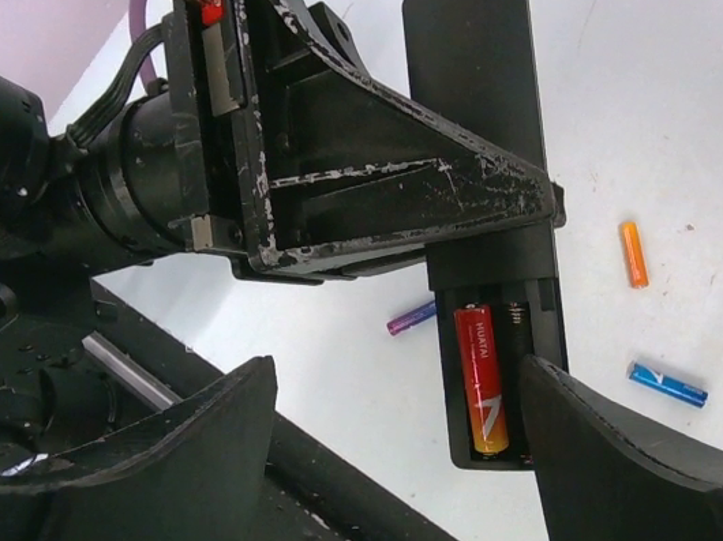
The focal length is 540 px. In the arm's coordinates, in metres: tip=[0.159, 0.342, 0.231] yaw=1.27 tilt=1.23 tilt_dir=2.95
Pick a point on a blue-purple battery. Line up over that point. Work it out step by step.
Blue-purple battery: at (645, 375)
Spot straight below the gripper: (502, 435)
Gap right in the image ≈ 0.089 m
Gap up in the image ≈ 0.032 m
Image right, in the arm's axes = (cos(yaw), sin(yaw)) = (cos(1.27), sin(1.27)) = (0.296, 0.955)
Image up, in the arm's axes = (-sin(yaw), cos(yaw)) = (-0.955, 0.296)
Move = gap right · image right + gap up · image up = 0.089 · (0.296, 0.955) + 0.032 · (-0.955, 0.296) = (-0.004, 0.094) m
New position = tip + move = (0.159, 0.342) + (-0.004, 0.094) = (0.155, 0.436) m
Length of the move = √((-0.004)² + 0.094²) = 0.094 m
Already lined up (within 0.02 m)? 0.094 ≥ 0.02, so no
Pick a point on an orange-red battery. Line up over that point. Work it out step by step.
Orange-red battery: at (482, 378)
Spot straight below the gripper: (502, 435)
Gap right in the image ≈ 0.021 m (measured parallel to the ground, though from here the point appears left of the landing spot)
Gap up in the image ≈ -0.001 m
Image right, in the arm's axes = (cos(yaw), sin(yaw)) = (cos(1.27), sin(1.27)) = (0.296, 0.955)
Image up, in the arm's axes = (-sin(yaw), cos(yaw)) = (-0.955, 0.296)
Move = gap right · image right + gap up · image up = 0.021 · (0.296, 0.955) + (-0.001) · (-0.955, 0.296) = (0.007, 0.020) m
New position = tip + move = (0.159, 0.342) + (0.007, 0.020) = (0.166, 0.362) m
Length of the move = √(0.007² + 0.020²) = 0.021 m
Already lined up (within 0.02 m)? 0.021 ≥ 0.02, so no
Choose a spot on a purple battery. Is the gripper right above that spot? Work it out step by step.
Purple battery: at (424, 312)
Spot straight below the gripper: (502, 435)
Gap right in the image ≈ -0.047 m
Gap up in the image ≈ 0.084 m
Image right, in the arm's axes = (cos(yaw), sin(yaw)) = (cos(1.27), sin(1.27)) = (0.296, 0.955)
Image up, in the arm's axes = (-sin(yaw), cos(yaw)) = (-0.955, 0.296)
Move = gap right · image right + gap up · image up = -0.047 · (0.296, 0.955) + 0.084 · (-0.955, 0.296) = (-0.094, -0.020) m
New position = tip + move = (0.159, 0.342) + (-0.094, -0.020) = (0.065, 0.322) m
Length of the move = √((-0.094)² + (-0.020)²) = 0.096 m
Lined up (within 0.02 m)? 0.096 ≥ 0.02, so no
